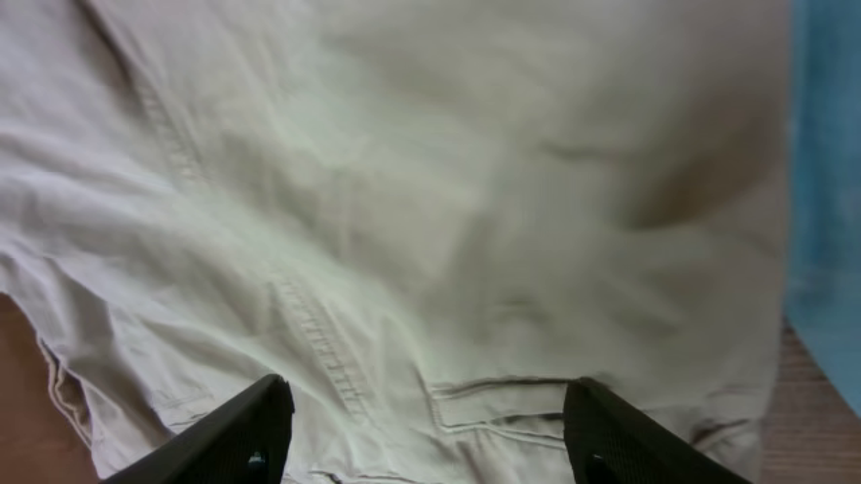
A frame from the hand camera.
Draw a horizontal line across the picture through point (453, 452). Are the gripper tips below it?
No.
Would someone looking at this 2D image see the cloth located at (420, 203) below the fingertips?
No.
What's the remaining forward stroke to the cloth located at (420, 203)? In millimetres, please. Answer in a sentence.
Moving straight along its axis, the tool tip reaches the level of the cloth located at (420, 203) after 105 millimetres.
